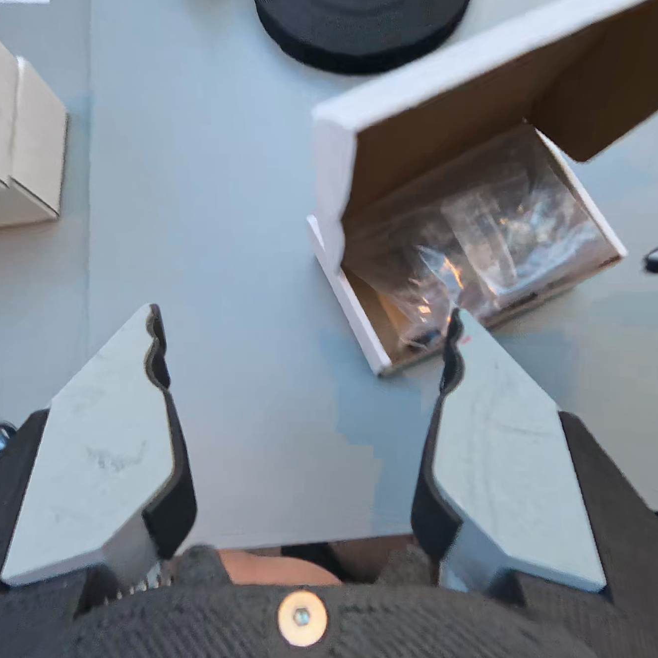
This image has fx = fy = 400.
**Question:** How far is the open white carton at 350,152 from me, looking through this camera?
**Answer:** 11.9 cm

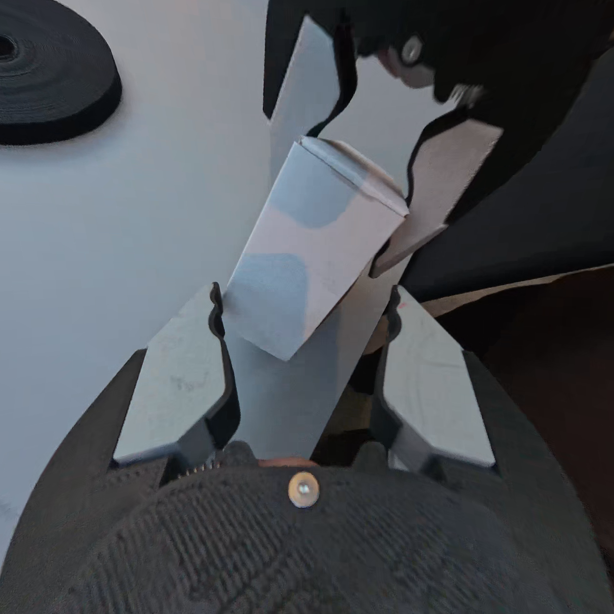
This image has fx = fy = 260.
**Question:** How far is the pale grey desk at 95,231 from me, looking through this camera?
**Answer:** 22.9 cm

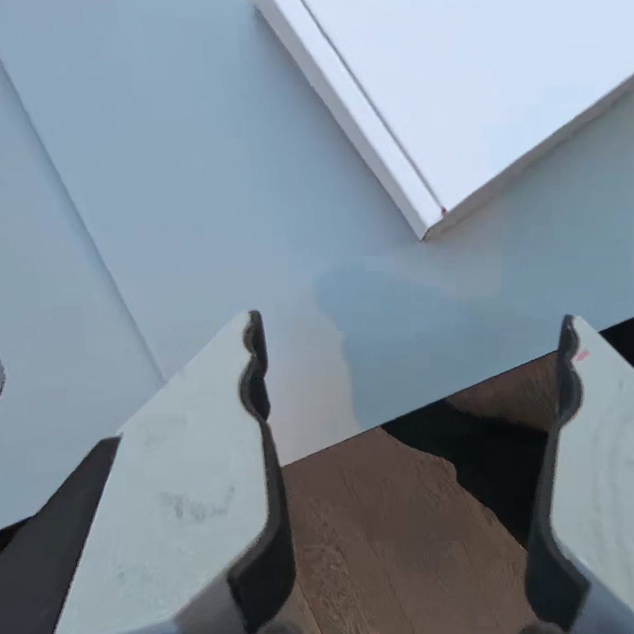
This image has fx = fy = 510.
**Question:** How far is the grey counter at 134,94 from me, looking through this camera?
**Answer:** 20.8 cm

